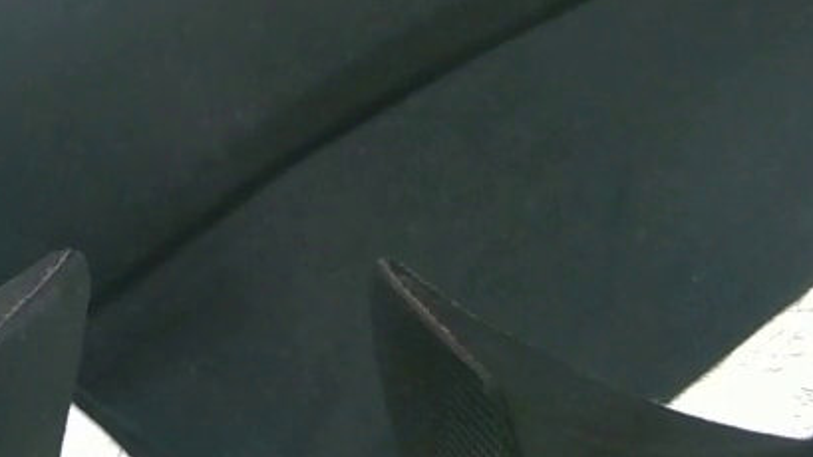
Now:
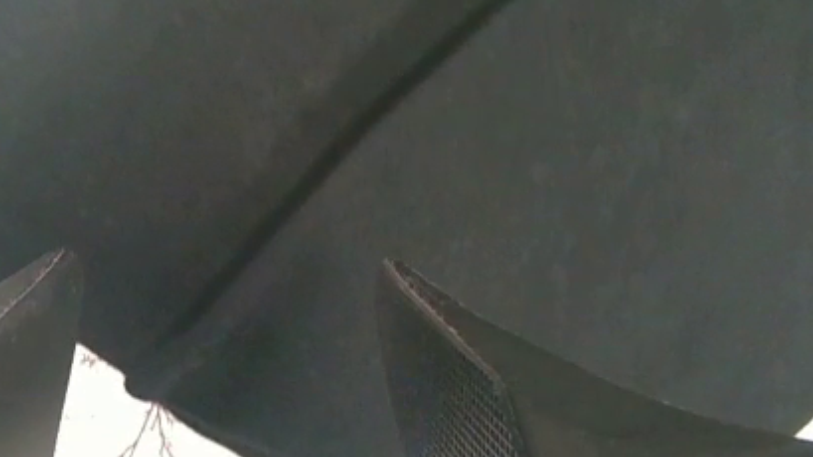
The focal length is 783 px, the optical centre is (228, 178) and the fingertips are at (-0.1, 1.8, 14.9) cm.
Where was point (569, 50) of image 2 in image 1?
[455, 135]
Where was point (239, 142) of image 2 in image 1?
[171, 153]
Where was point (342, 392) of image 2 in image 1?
[216, 389]
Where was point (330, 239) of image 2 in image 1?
[235, 255]
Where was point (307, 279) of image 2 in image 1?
[208, 284]
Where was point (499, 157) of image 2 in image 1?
[385, 212]
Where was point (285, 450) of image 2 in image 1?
[155, 435]
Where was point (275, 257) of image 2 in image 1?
[183, 261]
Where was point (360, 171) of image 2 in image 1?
[270, 202]
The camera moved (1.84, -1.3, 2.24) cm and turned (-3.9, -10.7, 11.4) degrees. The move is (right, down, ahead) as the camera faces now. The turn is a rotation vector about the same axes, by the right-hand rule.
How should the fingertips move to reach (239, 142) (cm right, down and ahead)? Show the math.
Match in image 1: (171, 153)
Lens distortion: small
With the camera's turn undone = (171, 153) rotated by (3.9, 10.7, -11.4) degrees = (308, 97)
Parallax in x = 308 − 239 = 69 px
Pixels from centre = 308 − 228 = 80 px
Depth = (focal length × move right − pixels from centre × move ahead) / parallax = (783 × 1.84 − 80 × 2.24) / 69 = (1440.72 − 179.2) / 69 = 1261.52 / 69 = 18.3 cm
Right of the camera = (x − centre x) × depth / focal length = (239 − 228) × 18.3 / 783 = 0.3 cm
Down from the camera = (y − centre y) × depth / focal length = (142 − 178) × 18.3 / 783 = -0.8 cm
Offset = (right, down, depth) − fingertips = (0.3, -0.8, 18.3) − (-0.1, 1.8, 14.9) = (0.4, -2.6, 3.4) cm
Between the fingers? no
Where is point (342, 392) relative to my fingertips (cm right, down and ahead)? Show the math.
Match in image 1: (216, 389)
Lens distortion: small
With the camera's turn undone = (216, 389) rotated by (3.9, 10.7, -11.4) degrees = (399, 320)
Parallax in y = 320 − 392 = -72 px
Pixels from centre = 320 − 178 = 142 px
Depth = (focal length × move down − pixels from centre × move ahead) / parallax = (783 × (-1.3) − 142 × 2.24) / (-72) = (-1017.9 − 318.08) / (-72) = -1335.98 / (-72) = 18.6 cm
Right of the camera = (x − centre x) × depth / focal length = (342 − 228) × 18.6 / 783 = 2.7 cm
Down from the camera = (y − centre y) × depth / focal length = (392 − 178) × 18.6 / 783 = 5.1 cm
Offset = (right, down, depth) − fingertips = (2.7, 5.1, 18.6) − (-0.1, 1.8, 14.9) = (2.8, 3.3, 3.7) cm
Between the fingers? no
